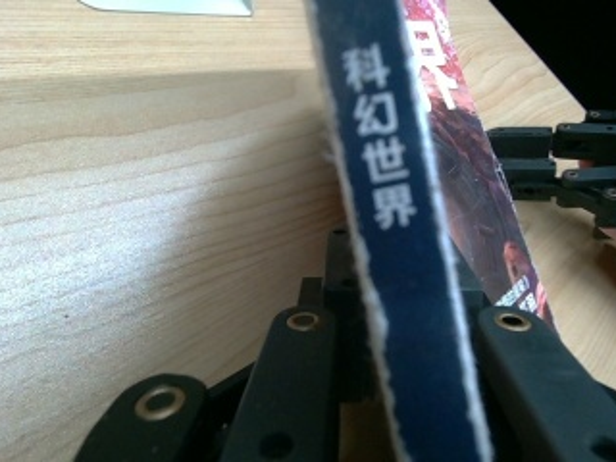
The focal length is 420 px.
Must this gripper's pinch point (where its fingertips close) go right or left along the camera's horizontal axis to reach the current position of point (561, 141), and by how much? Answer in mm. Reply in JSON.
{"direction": "right", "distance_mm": 134}

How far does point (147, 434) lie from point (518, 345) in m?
0.055

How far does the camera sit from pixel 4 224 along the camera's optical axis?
128 mm

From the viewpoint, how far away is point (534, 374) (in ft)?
0.187

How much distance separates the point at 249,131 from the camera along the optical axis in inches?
7.31

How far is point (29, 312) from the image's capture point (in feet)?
0.393

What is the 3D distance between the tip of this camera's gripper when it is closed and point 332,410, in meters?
0.062

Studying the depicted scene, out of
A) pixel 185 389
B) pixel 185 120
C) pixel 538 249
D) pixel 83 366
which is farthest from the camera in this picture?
pixel 538 249

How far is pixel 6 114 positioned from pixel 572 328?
269 mm

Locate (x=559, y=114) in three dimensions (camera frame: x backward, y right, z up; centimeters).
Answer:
(-35.8, 22.7, 10.6)

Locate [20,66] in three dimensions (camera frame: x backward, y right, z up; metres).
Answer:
(-0.156, -0.102, 0.059)

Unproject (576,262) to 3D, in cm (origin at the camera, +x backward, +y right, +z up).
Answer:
(-25.0, 17.0, -2.0)

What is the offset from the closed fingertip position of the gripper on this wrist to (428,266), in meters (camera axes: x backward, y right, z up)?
(0.067, -0.007, 0.003)

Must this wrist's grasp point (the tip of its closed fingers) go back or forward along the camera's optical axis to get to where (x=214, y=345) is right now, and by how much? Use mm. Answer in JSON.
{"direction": "forward", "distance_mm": 24}

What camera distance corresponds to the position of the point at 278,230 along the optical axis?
0.166 m

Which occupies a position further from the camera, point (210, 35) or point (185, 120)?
point (210, 35)

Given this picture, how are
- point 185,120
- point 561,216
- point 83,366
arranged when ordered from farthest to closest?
1. point 561,216
2. point 185,120
3. point 83,366

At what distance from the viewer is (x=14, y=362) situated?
11.3 cm

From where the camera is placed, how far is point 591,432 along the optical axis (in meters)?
0.046

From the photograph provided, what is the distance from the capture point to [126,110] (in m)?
0.165

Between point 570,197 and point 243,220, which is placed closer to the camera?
point 243,220

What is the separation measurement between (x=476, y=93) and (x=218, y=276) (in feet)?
0.831

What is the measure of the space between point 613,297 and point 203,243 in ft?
0.832

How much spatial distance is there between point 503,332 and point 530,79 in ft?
1.250

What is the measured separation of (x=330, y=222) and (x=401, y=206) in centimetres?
13.5

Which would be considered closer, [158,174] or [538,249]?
[158,174]

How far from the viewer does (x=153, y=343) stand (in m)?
0.128
